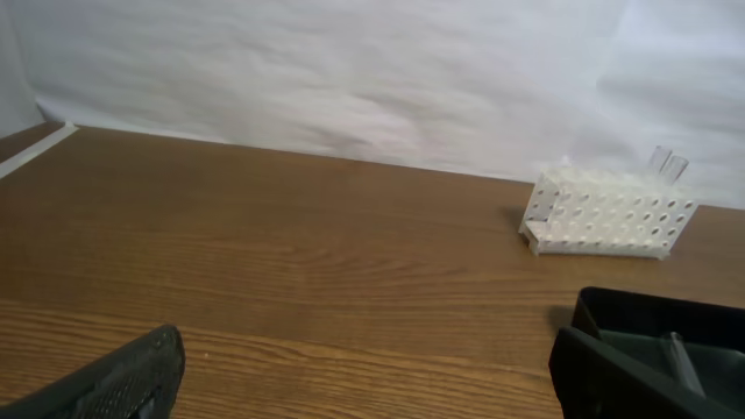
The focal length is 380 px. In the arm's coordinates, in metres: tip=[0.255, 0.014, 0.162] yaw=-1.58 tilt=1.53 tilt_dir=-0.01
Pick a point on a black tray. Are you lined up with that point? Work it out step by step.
Black tray: at (675, 307)
Where the gripper would land, going straight down: below the picture
Offset right in the picture ~ 0.280 m
Offset up in the picture ~ 0.201 m
Picture right, in the arm's axes = (cos(yaw), sin(yaw)) = (cos(-1.58), sin(-1.58)) = (-0.009, -1.000)
Picture up, in the arm's axes = (-sin(yaw), cos(yaw)) = (1.000, -0.009)
Move = offset right * picture right + offset up * picture up = 0.280 * (-0.009, -1.000) + 0.201 * (1.000, -0.009) = (0.198, -0.282) m
Goal = tip + move = (0.255, 0.014) + (0.198, -0.282) = (0.453, -0.268) m
Distance to move = sqrt(0.198**2 + (-0.282)**2) = 0.345 m
Lined up (within 0.02 m)? 0.345 >= 0.02, so no
